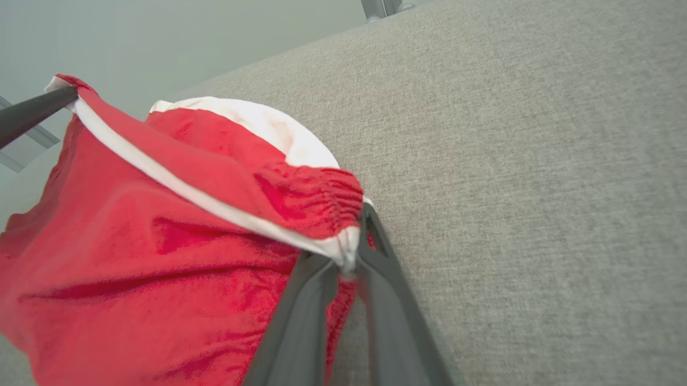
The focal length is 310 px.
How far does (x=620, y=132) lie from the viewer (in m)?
0.12

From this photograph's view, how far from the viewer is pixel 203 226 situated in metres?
0.14

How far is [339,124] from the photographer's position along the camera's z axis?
0.589 ft

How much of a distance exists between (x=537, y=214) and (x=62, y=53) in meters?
0.91

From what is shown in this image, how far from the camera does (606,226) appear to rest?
0.325 ft

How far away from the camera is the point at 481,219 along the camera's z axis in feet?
0.38

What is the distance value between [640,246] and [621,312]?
23mm

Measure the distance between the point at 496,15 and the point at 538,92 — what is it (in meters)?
0.09

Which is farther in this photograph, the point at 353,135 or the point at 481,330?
the point at 353,135

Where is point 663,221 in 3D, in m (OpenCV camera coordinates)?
(0.101, 0.009, 0.094)

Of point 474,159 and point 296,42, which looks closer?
point 474,159

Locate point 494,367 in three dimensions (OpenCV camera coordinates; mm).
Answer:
(44, 51, 89)

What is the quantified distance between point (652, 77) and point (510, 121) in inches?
2.41

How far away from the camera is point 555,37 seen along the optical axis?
0.16 meters

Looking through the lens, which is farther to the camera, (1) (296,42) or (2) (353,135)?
(1) (296,42)

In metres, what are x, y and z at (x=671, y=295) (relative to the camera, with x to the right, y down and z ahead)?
(0.092, 0.029, 0.084)

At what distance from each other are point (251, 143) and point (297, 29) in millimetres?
495

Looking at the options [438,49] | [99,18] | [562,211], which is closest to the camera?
[562,211]

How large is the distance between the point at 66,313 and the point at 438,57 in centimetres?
24.6

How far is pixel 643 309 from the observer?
0.276ft

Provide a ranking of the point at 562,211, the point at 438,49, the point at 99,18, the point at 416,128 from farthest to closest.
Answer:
the point at 99,18, the point at 438,49, the point at 416,128, the point at 562,211

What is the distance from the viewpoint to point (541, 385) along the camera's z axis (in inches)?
3.29

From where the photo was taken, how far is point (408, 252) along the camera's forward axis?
11.7cm
